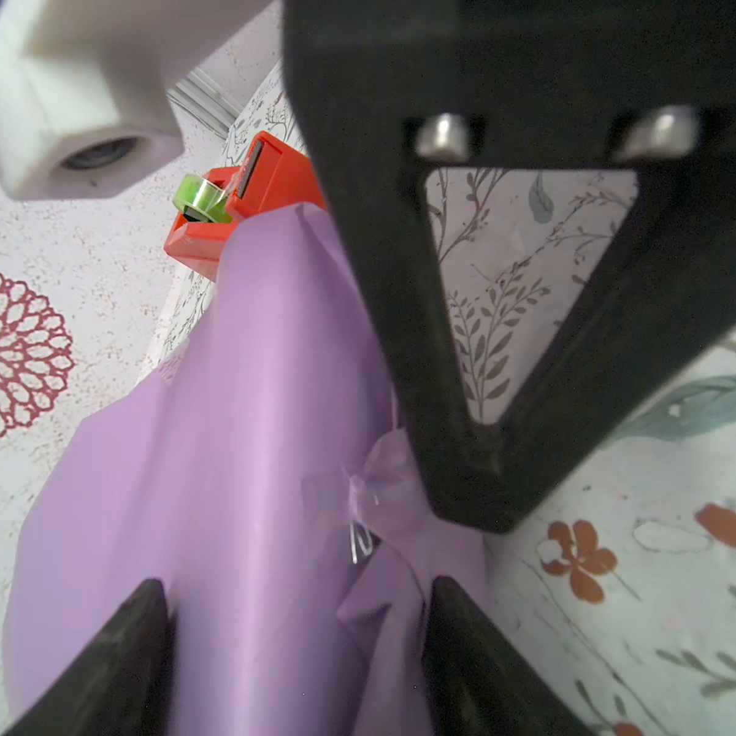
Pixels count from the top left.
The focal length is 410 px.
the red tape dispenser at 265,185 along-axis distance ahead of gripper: 16.2 centimetres
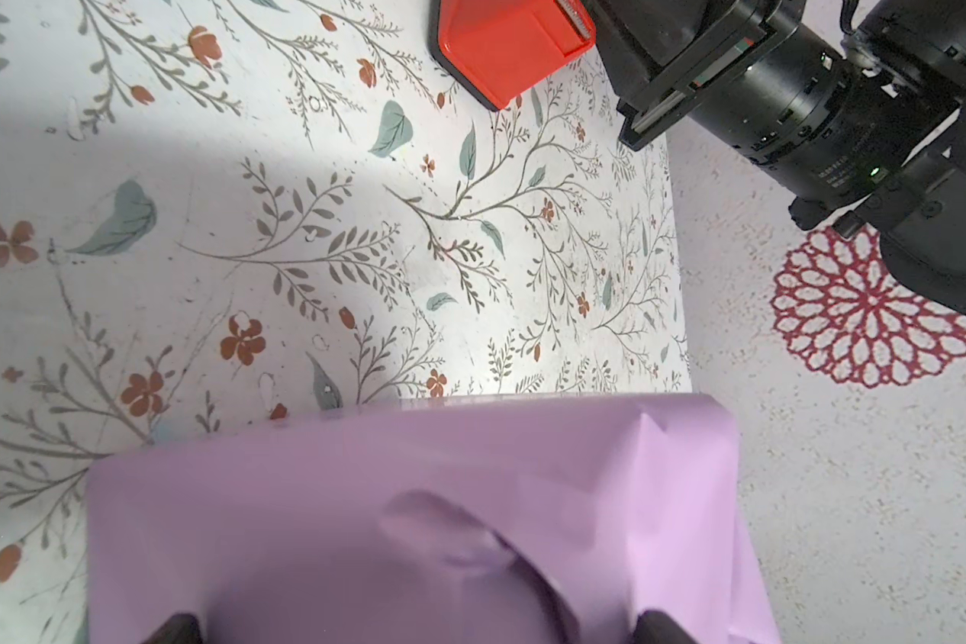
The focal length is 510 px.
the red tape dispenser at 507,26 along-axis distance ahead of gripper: 22.2 centimetres
